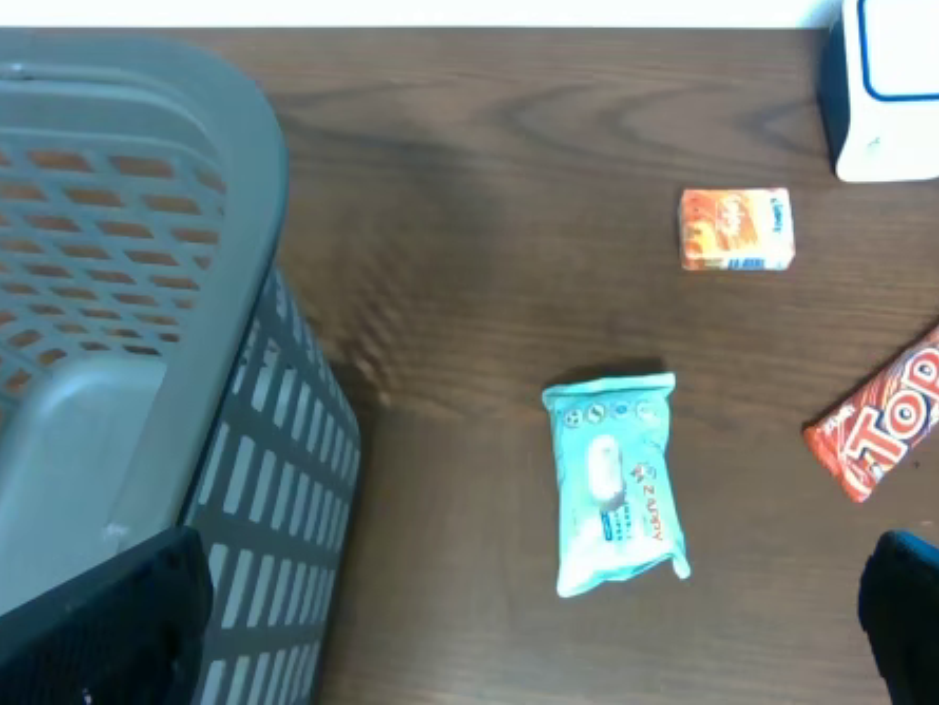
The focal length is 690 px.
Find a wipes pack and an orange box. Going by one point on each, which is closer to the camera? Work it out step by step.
Wipes pack: at (621, 535), depth ~ 39.2 cm
Orange box: at (739, 218), depth ~ 47.6 cm
Comparison: 39.2 < 47.6
Answer: wipes pack
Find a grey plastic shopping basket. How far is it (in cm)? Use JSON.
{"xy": [96, 397], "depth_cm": 46.0}
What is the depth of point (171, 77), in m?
0.22
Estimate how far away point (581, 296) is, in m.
0.49
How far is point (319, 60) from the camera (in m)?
0.60
